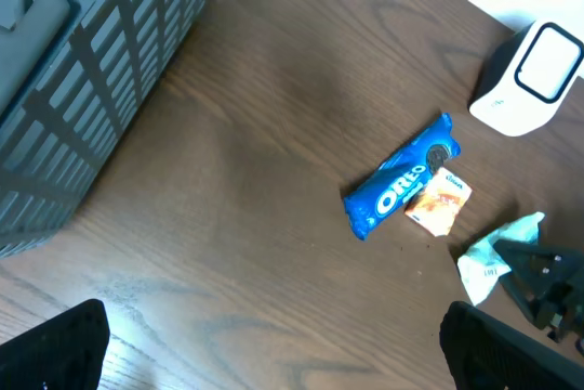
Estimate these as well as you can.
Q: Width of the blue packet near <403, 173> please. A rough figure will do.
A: 5 centimeters
